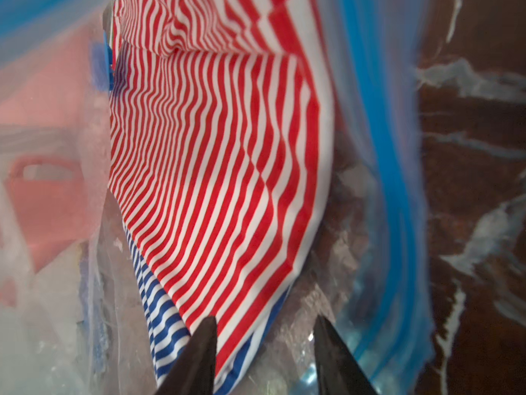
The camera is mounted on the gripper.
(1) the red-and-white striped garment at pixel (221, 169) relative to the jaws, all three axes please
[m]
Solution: 0.024 m left, then 0.028 m up, then 0.072 m forward
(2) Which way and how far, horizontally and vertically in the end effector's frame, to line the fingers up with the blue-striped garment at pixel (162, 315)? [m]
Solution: 0.068 m left, then 0.066 m down
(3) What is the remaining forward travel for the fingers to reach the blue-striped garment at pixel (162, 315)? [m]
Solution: 0.055 m
